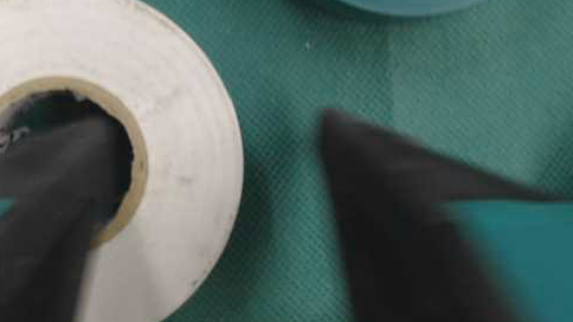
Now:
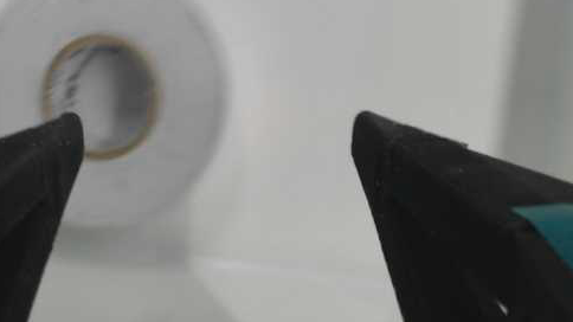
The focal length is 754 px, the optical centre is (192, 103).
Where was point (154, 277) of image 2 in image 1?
out of view
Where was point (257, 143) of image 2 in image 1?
out of view
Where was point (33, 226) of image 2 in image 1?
on the gripper
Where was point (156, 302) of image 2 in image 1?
out of view
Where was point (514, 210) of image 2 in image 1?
on the gripper
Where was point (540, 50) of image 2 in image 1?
out of view
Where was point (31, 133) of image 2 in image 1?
on the gripper
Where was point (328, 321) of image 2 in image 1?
out of view
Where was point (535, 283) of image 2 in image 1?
on the gripper
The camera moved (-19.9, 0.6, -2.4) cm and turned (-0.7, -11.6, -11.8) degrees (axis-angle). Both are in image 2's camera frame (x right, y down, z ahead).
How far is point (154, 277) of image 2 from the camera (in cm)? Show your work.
Same point in image 1: out of view, so can't triangulate
Estimated depth ≈ 23.3 cm
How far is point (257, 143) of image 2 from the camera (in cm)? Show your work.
Same point in image 1: out of view, so can't triangulate
Estimated depth ≈ 22.8 cm
